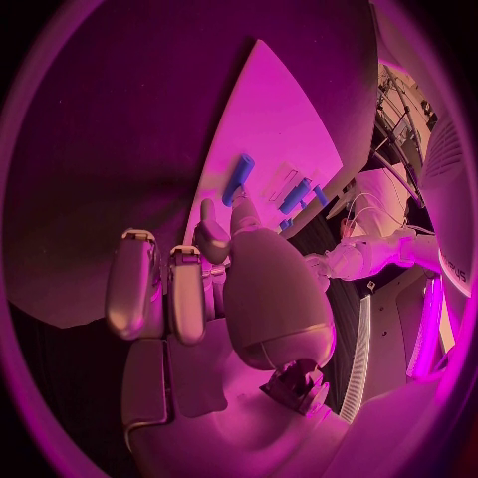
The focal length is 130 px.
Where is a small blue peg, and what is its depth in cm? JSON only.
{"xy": [238, 179], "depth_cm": 12.3}
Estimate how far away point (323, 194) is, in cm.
26.6
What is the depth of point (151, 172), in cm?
9.0
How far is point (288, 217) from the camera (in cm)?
35.9
